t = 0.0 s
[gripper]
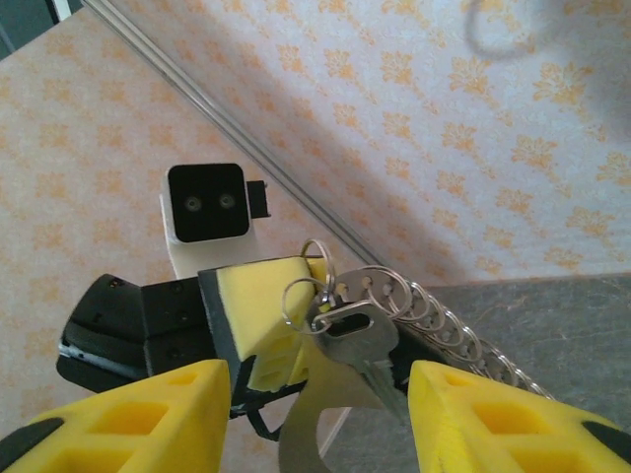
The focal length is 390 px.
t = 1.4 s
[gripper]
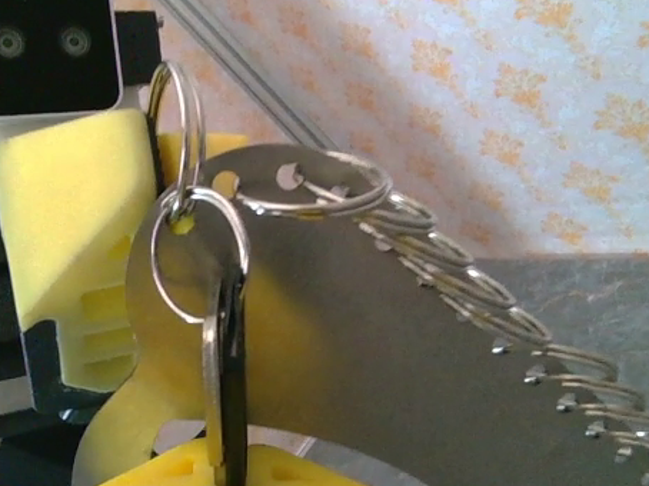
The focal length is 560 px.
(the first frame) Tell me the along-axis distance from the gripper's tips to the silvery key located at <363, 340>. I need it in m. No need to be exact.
0.03 m
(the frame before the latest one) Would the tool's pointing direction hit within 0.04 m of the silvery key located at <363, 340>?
yep
